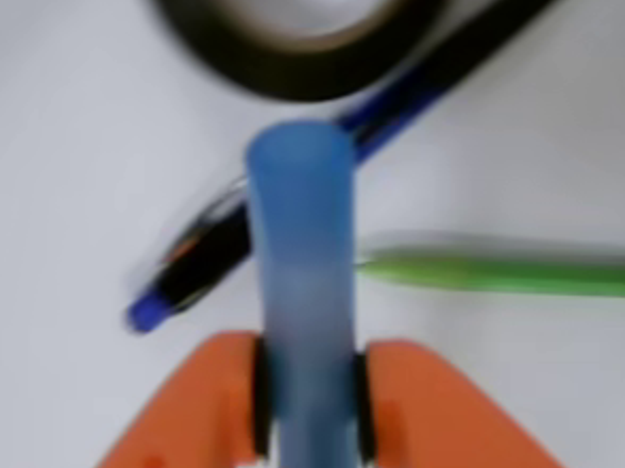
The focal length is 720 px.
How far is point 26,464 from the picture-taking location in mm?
162

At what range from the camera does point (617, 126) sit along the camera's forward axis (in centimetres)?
18.2

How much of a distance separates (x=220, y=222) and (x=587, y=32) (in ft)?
0.328

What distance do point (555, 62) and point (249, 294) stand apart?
92 millimetres

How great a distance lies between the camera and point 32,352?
15.5cm

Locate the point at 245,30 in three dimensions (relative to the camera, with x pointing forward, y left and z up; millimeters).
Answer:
(134, 13, 38)

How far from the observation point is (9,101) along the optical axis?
0.139 meters

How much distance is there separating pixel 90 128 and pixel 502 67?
9.4 cm

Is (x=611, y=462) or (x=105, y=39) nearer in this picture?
(x=105, y=39)

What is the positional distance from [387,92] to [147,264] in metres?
0.063

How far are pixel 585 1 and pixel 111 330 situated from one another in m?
0.133

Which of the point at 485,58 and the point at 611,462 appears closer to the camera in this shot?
the point at 485,58

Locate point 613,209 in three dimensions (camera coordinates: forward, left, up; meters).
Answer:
(0.190, -0.081, 0.006)

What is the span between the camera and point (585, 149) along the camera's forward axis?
18.2 cm

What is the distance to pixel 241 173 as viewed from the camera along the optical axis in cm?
15.7

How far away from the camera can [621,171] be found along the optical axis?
18.7cm

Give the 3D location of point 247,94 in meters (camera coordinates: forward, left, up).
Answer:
(0.139, 0.013, 0.027)

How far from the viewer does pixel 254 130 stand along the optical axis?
0.154m

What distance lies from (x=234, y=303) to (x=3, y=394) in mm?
50

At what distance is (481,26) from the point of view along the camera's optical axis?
0.501 feet
